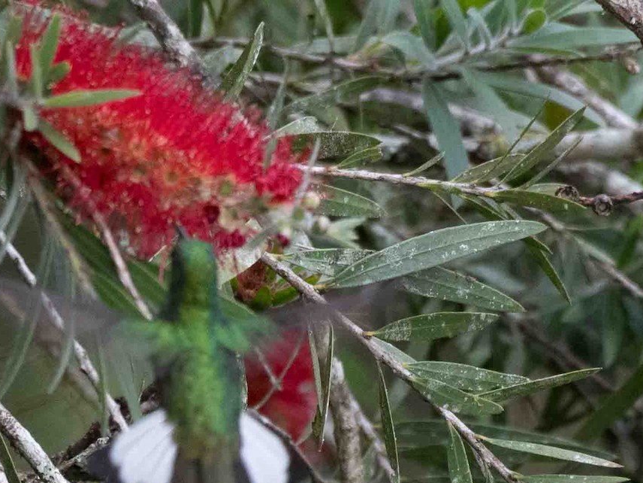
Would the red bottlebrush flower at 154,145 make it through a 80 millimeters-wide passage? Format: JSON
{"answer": true}
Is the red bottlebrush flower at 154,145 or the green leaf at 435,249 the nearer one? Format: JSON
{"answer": "red bottlebrush flower"}
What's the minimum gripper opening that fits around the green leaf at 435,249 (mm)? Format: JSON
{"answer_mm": 11}
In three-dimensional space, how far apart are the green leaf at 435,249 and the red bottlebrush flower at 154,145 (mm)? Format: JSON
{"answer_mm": 141}
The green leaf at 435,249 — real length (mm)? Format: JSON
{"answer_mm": 70}
